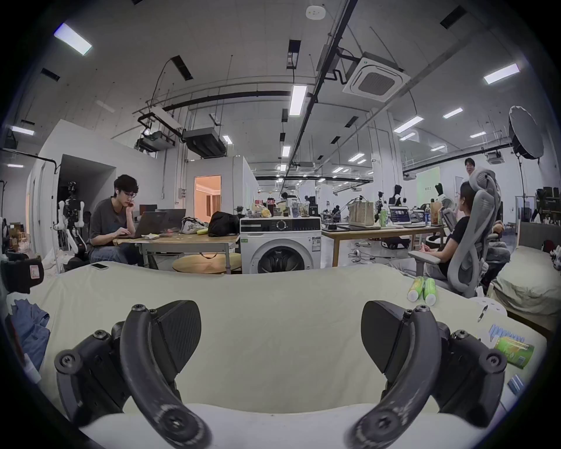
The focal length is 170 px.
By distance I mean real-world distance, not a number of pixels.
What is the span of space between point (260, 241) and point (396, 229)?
1163 mm

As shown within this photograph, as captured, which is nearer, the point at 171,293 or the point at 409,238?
the point at 171,293

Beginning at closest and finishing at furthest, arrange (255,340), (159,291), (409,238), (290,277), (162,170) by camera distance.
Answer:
(255,340)
(159,291)
(290,277)
(409,238)
(162,170)

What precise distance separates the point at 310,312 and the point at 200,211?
6504 millimetres

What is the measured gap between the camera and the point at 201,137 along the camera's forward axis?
438.7cm

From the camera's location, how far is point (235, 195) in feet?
19.717

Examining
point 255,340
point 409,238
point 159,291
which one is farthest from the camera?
point 409,238

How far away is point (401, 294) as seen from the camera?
1.586 ft

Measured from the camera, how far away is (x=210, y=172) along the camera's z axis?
227.82 inches

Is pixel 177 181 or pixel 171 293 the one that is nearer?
pixel 171 293

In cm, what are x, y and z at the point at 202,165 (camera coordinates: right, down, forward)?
(-299.4, -229.9, 570.7)

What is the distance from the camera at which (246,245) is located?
1.163 metres

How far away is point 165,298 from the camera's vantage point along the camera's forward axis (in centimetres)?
49.9

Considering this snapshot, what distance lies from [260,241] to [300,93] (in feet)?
10.994

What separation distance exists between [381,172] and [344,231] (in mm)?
5449

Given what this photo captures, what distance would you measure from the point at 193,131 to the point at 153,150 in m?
1.927

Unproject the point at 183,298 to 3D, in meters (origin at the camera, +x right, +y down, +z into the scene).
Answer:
(-0.371, 0.281, 0.527)

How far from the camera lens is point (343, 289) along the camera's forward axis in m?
0.607

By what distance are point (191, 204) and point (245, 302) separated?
20.456 ft

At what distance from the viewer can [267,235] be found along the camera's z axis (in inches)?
45.90

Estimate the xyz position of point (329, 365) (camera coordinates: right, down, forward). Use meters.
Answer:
(0.098, 0.285, 0.248)

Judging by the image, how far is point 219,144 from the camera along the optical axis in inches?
199.11
